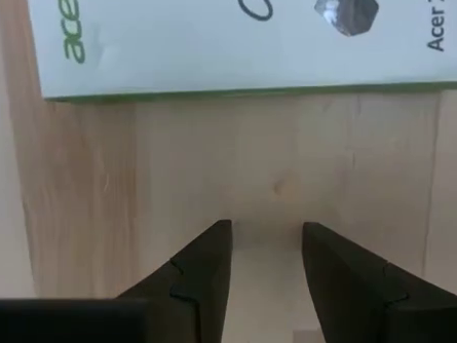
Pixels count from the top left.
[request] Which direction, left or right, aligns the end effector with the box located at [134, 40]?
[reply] It's left for the box located at [134, 40].
